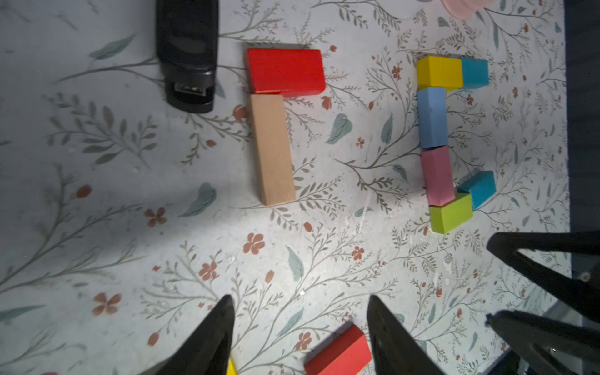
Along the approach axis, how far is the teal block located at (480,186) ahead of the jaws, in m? 0.178 metres
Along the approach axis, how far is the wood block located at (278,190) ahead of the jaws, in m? 0.075 metres
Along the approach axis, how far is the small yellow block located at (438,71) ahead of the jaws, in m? 0.196 metres
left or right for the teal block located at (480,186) right
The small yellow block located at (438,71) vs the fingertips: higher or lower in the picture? higher
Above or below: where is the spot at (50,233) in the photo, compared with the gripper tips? above
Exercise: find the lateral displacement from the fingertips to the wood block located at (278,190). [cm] left 1.6 centimetres
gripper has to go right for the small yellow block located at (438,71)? yes
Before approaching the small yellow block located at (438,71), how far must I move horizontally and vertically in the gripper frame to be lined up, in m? right 0.152 metres and up 0.091 metres
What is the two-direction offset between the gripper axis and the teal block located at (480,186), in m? right 0.233 metres and down 0.033 metres
